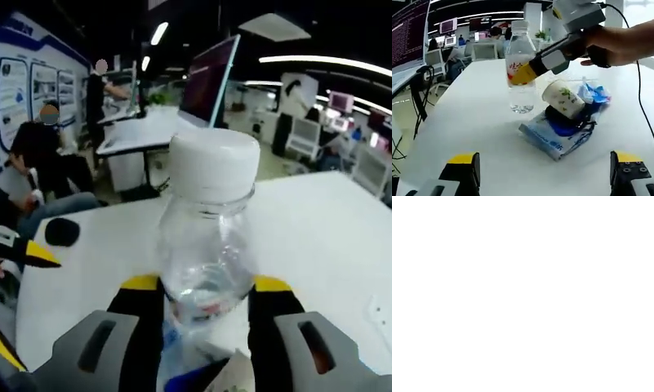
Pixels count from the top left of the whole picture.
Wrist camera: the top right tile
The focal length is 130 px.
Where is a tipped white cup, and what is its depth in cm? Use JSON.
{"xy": [561, 98], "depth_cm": 27.7}
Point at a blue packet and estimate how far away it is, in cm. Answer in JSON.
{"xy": [554, 136], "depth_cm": 25.4}
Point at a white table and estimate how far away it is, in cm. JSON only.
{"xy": [534, 193], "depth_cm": 15.3}
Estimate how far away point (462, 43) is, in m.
4.371
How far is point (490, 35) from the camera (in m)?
1.889
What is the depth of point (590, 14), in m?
0.144
